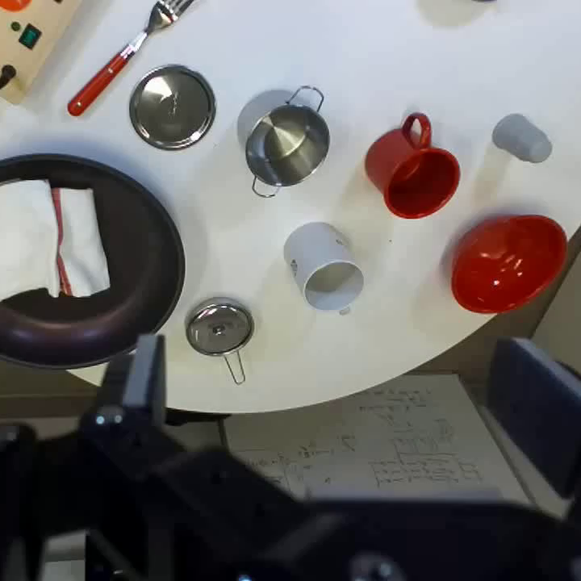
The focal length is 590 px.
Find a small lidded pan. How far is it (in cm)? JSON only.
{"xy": [219, 328], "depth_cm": 86.8}
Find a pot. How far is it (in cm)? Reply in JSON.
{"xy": [290, 145], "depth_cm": 66.3}
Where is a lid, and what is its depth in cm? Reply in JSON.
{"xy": [172, 107], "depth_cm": 67.5}
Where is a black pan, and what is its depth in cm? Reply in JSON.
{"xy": [148, 210], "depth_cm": 72.4}
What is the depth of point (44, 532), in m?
0.109
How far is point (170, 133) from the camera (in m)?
0.692
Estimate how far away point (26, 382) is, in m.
1.812
